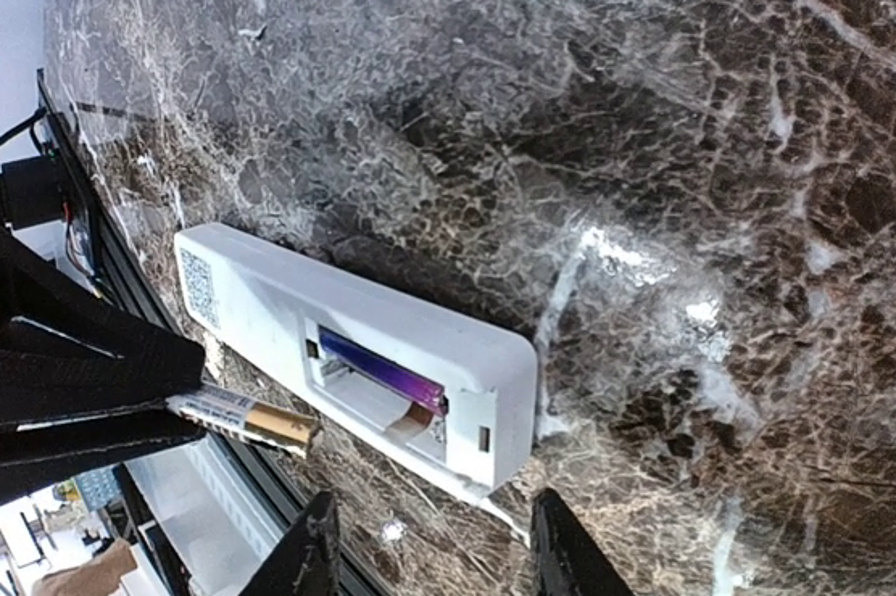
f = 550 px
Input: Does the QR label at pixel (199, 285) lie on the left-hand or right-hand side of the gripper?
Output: left
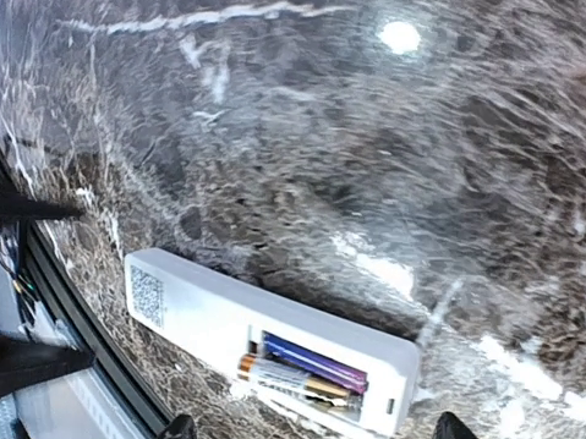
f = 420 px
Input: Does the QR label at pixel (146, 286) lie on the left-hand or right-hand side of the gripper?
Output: left
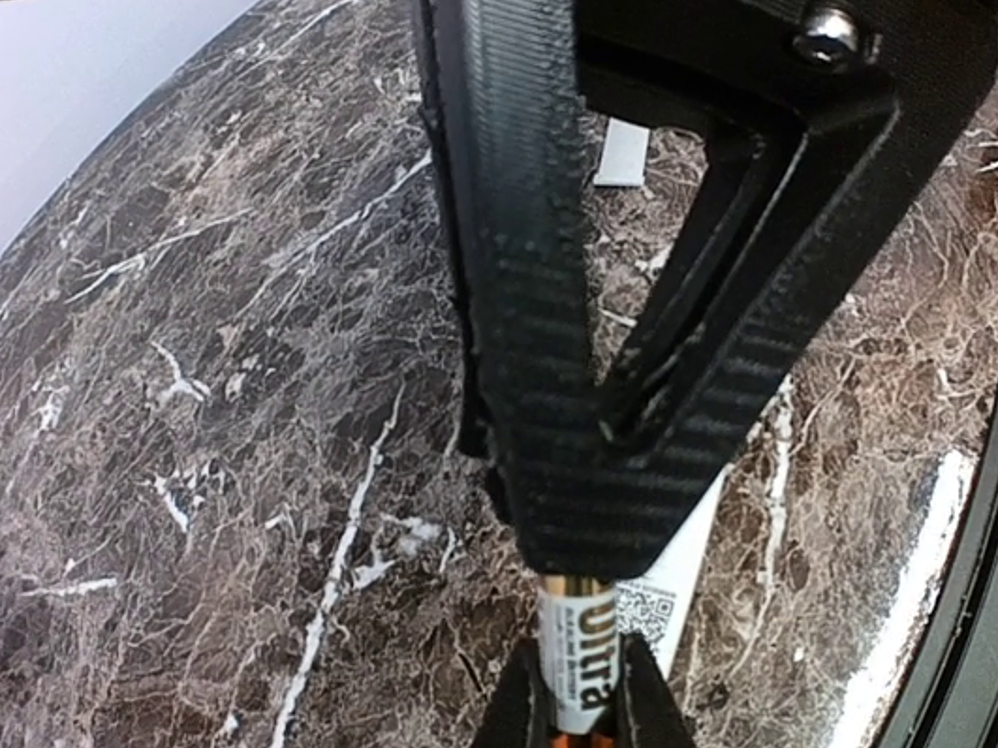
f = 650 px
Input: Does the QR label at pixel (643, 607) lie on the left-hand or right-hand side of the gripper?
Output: right
